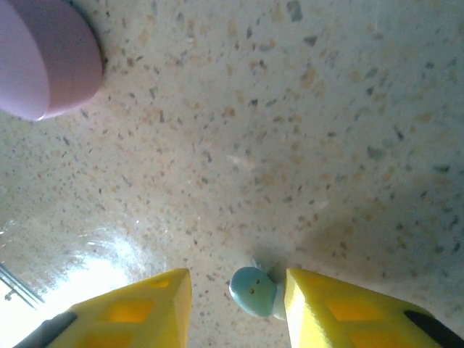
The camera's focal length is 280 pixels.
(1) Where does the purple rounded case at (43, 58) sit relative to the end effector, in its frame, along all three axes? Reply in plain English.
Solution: Relative to the gripper's fingertips, the purple rounded case at (43, 58) is positioned 2.2 inches left, 2.6 inches up and 0.8 inches forward.
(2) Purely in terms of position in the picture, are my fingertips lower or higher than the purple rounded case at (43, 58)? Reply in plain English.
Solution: The fingertips are lower in the picture.
